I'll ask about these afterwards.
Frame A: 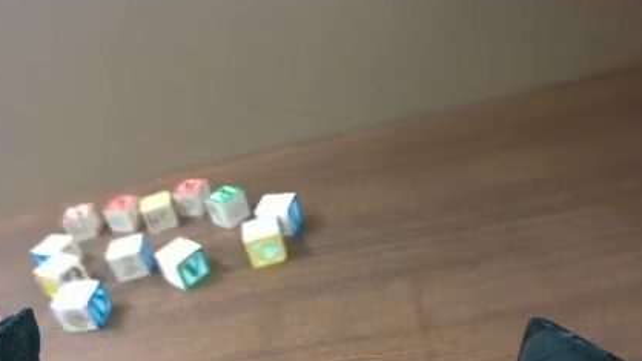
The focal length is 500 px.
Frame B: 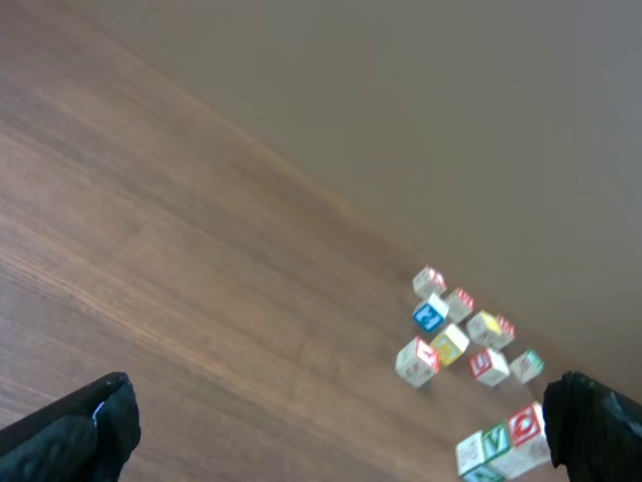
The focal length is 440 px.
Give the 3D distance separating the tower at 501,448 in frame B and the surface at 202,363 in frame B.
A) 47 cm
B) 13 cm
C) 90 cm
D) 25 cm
D)

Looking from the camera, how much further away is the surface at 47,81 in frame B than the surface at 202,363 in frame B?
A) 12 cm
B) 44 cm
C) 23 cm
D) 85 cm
A)

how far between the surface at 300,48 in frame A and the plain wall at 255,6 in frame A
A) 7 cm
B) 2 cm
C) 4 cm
A)

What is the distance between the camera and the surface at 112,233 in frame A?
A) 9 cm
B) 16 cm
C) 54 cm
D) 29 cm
C)

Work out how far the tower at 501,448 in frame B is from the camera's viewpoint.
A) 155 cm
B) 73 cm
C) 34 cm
C)

